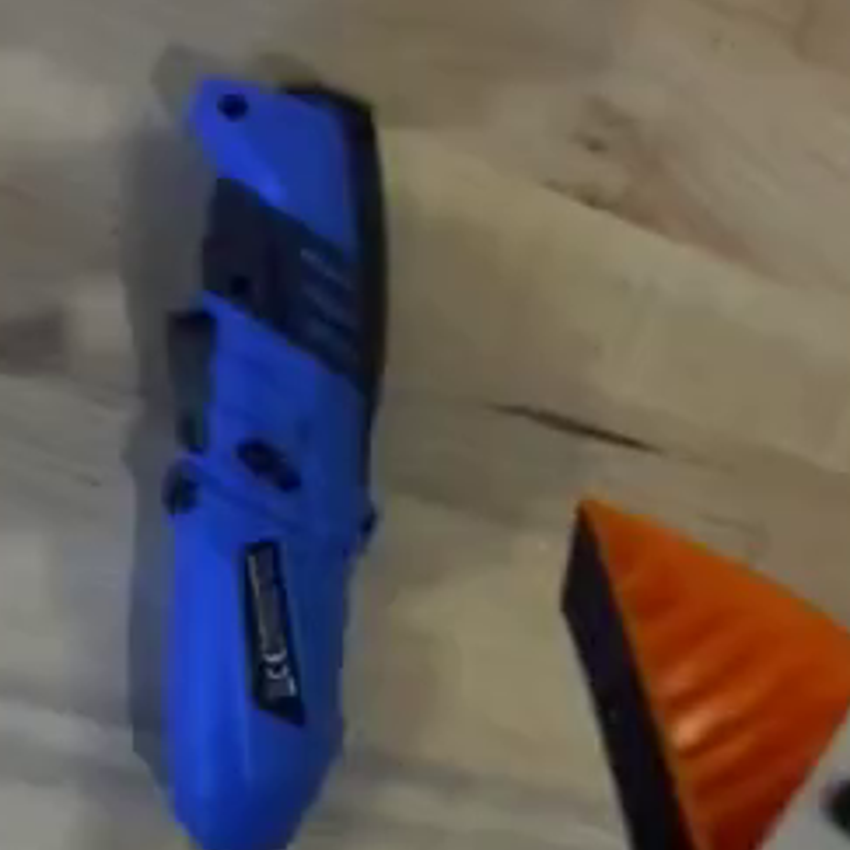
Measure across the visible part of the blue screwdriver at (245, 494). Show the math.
Real size: about 5.0 cm
Endpoints: (165, 493), (368, 498)
Apparent size = sqrt((368 - 165)^2 + (498 - 493)^2) = 203 px
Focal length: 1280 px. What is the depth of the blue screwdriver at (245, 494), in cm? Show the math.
Depth = focal length * real size / apparent size = 1280 * 5.0 / 203 = 31.5 cm
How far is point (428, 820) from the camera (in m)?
0.393
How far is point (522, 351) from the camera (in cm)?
35.4
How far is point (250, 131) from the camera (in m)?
0.290
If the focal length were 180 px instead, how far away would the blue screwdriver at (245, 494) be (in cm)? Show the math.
Depth = focal length * real size / apparent size = 180 * 5.0 / 203 = 4.4 cm
